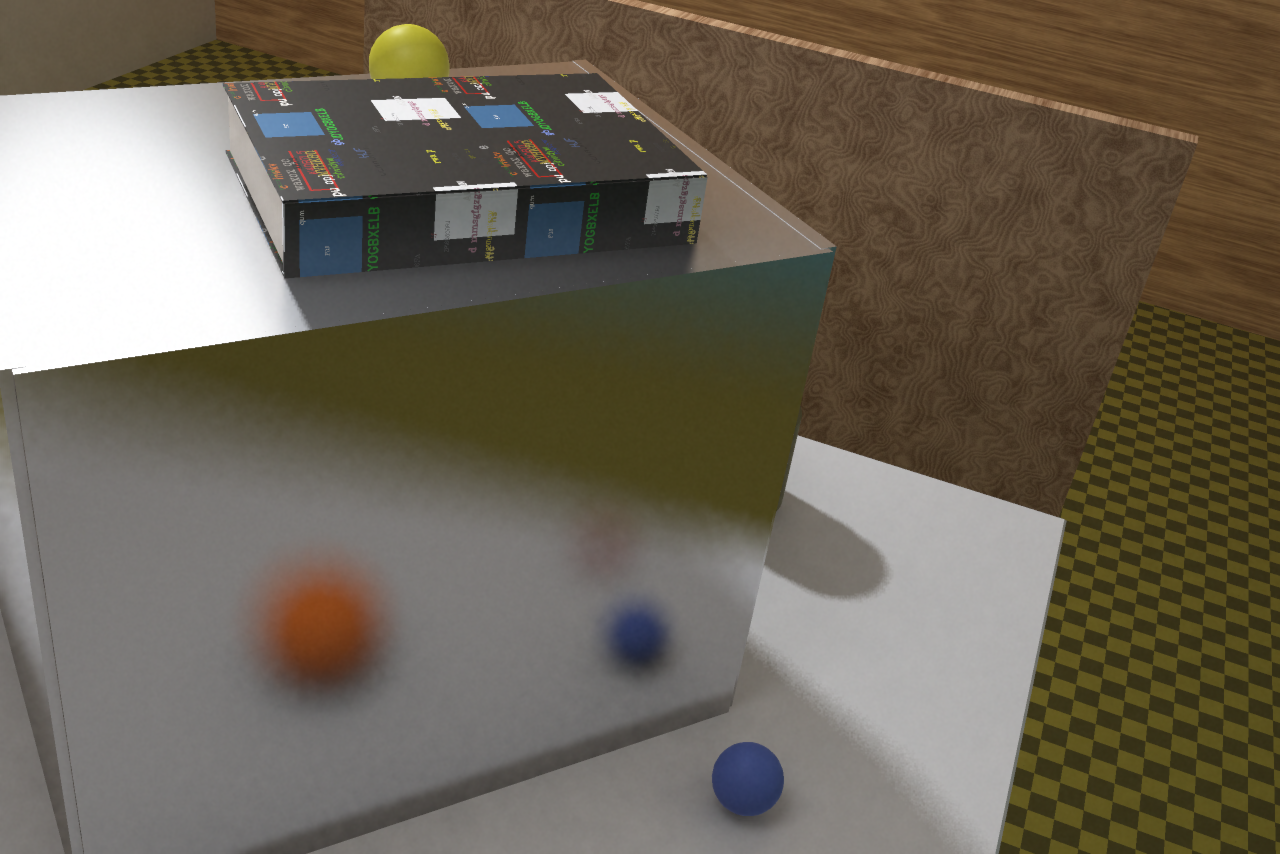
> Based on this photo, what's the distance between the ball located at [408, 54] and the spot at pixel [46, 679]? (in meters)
roughly 0.354 metres
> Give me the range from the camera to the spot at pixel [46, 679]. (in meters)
It's 0.562 metres away.
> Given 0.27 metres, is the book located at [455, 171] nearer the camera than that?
no
